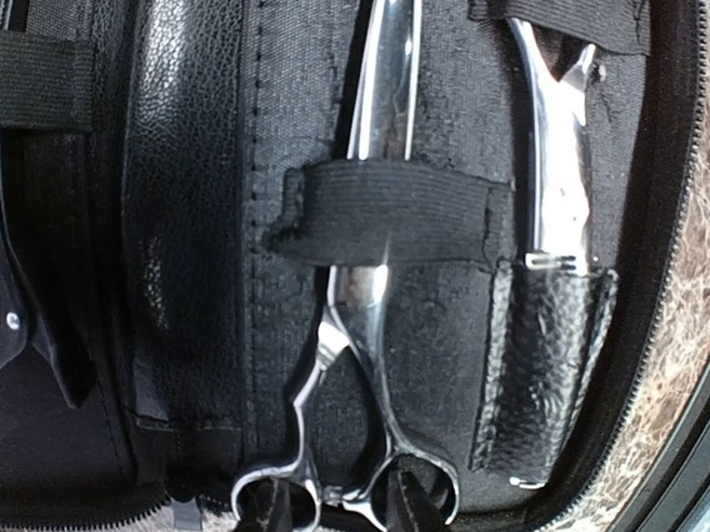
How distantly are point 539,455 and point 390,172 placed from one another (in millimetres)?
73

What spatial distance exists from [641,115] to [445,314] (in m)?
0.061

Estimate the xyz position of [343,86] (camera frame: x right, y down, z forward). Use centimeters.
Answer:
(-0.2, -3.2, 7.3)

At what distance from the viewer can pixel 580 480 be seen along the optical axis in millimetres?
89

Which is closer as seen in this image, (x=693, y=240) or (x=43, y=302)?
(x=43, y=302)

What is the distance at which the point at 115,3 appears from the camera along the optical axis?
0.063 m

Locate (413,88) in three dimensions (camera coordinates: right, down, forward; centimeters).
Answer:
(1.1, -3.2, 7.3)

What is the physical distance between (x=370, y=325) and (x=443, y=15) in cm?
6.1

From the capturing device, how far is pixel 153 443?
0.089 m

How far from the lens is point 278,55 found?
7.1cm

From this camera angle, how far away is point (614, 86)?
73 millimetres

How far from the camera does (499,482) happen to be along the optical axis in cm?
9.8

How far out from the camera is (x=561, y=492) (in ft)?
0.305

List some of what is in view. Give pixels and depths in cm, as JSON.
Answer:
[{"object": "case", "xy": [191, 214], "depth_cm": 7.8}, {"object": "dark clip", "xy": [3, 302], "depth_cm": 6.1}]

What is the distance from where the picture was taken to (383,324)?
8.3cm

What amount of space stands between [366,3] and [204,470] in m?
0.109

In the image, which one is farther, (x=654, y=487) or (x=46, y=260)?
(x=654, y=487)

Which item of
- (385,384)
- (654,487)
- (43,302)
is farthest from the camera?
(654,487)
